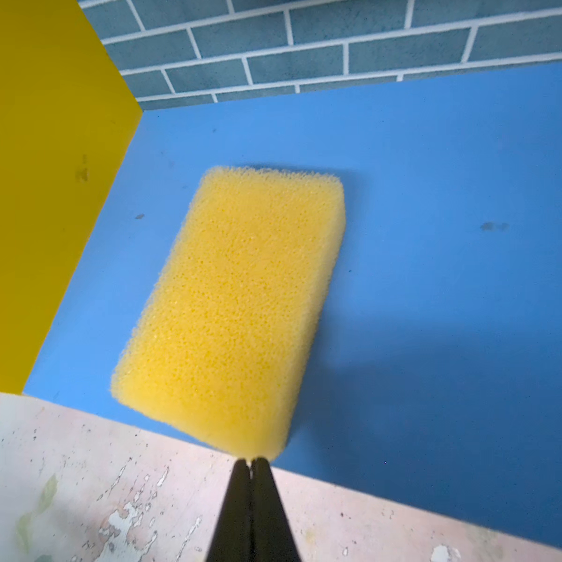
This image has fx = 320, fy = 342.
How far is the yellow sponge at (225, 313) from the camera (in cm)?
13.0
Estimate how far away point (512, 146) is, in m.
0.149
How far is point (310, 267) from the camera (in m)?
0.125
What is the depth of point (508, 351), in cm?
11.8
